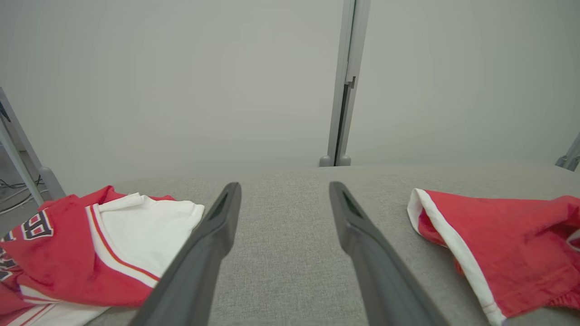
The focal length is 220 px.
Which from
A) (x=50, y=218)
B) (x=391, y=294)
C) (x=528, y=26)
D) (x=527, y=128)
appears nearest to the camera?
(x=391, y=294)

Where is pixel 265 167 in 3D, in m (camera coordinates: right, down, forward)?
(-0.089, -0.021, 0.801)

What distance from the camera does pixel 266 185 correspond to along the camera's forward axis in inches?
15.72

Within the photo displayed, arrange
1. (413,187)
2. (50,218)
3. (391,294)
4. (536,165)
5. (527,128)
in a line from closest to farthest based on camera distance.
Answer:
(391,294), (50,218), (413,187), (536,165), (527,128)

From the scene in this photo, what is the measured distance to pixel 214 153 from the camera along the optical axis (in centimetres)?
75.9

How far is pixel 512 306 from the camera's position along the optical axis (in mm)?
187

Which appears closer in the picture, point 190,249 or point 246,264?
point 190,249

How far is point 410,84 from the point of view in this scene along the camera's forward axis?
694mm

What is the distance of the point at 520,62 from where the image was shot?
26.69 inches

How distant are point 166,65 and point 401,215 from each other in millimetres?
686

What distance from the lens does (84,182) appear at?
30.14 inches

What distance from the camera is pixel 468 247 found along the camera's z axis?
0.215 meters

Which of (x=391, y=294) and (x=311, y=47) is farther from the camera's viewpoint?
(x=311, y=47)

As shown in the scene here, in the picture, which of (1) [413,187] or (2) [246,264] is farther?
(1) [413,187]

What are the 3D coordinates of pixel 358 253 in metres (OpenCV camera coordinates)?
(0.023, 0.027, 0.073)

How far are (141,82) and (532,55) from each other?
1213 mm

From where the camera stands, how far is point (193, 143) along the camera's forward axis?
2.406 feet

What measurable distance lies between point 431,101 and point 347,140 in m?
0.298

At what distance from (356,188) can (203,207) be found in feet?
0.820

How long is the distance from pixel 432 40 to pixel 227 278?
2.631 feet

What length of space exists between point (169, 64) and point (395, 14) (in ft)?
2.098

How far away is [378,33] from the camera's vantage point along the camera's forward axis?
61.7cm

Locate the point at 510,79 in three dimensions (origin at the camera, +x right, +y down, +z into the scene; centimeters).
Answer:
(73.4, -31.4, 70.4)
